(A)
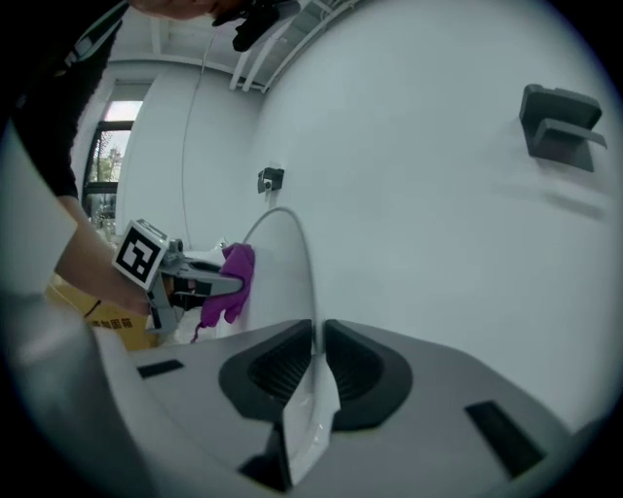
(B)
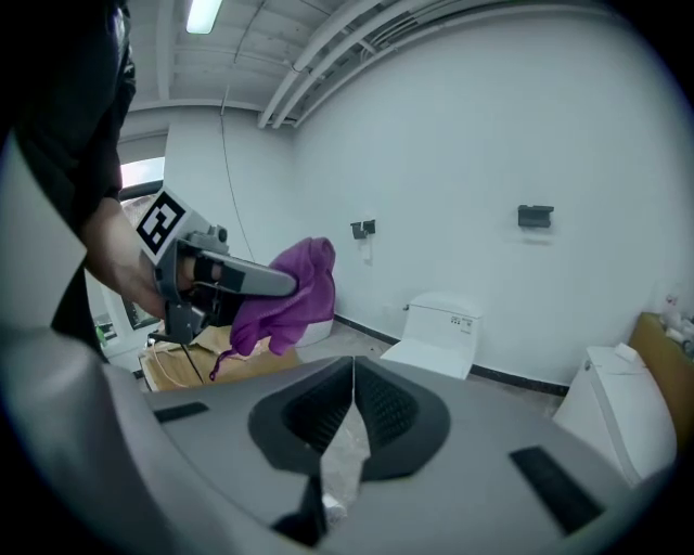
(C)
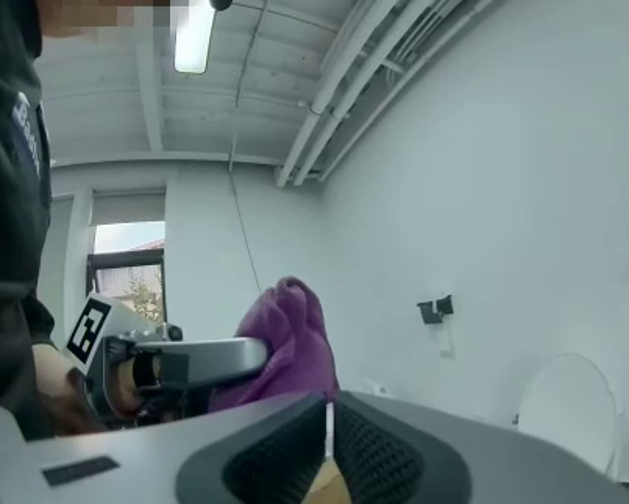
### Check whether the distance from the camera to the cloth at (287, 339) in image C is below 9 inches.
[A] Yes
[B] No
[A]

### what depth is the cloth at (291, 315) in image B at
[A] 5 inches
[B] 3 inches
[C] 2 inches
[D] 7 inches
[D]

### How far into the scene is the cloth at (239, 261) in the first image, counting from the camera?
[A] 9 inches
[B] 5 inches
[A]

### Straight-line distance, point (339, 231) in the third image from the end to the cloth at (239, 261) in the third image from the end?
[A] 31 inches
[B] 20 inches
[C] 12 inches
[C]

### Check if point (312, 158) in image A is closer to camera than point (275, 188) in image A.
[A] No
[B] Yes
[B]

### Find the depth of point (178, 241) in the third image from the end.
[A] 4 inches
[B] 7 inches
[B]

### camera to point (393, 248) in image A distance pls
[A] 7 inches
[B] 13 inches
[B]

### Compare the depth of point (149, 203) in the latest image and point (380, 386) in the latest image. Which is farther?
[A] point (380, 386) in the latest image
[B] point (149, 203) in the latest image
[B]

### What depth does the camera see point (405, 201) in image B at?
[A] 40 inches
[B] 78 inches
[A]

